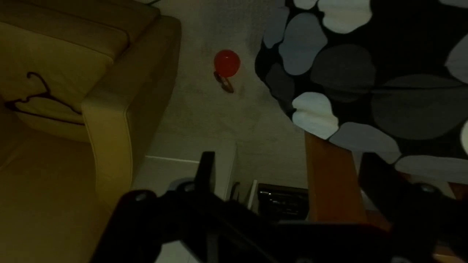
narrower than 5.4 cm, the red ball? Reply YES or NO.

NO

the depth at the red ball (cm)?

roughly 118 cm

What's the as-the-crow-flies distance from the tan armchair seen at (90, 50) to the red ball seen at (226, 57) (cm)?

roughly 56 cm

